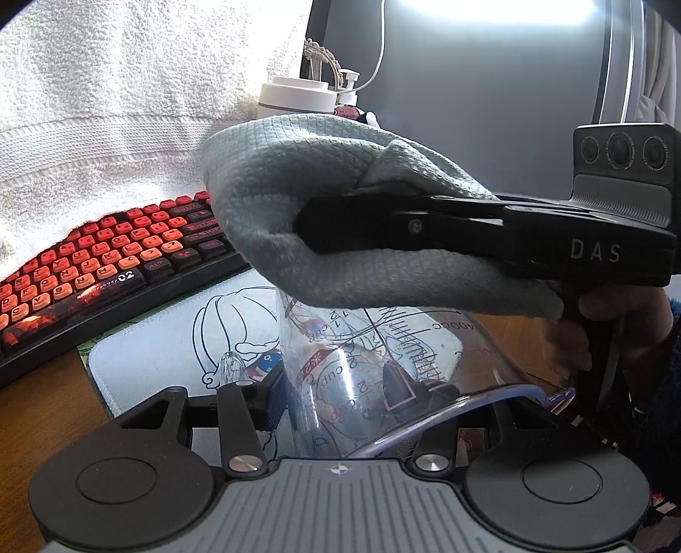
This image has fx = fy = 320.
Let me know the depth of point (136, 310). Use centimeters. Answer in a sentence.
Point (136, 310) has a depth from the camera of 16.5 cm.

